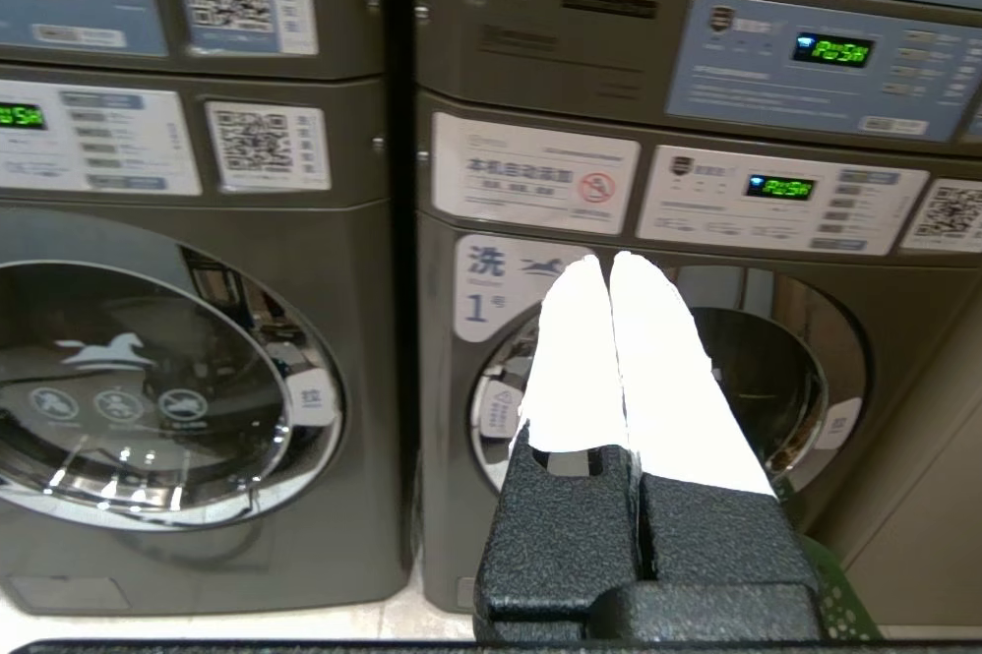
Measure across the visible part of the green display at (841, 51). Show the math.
Physical size ≈ 6.6 cm
Endpoints: (796, 46), (869, 55)
Size in pixels = √((869 - 796)² + (55 - 46)²) = 74 px
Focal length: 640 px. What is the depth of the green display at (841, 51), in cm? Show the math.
Distance from the camera = focal length × physical size / size in pixels = 640 × 6.6 / 74 = 57.1 cm
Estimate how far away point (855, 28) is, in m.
0.53
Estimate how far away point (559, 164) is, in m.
0.61
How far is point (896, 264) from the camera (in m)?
0.71
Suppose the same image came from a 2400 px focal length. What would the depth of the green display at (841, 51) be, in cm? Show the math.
Distance from the camera = focal length × physical size / size in pixels = 2400 × 6.6 / 74 = 214.1 cm
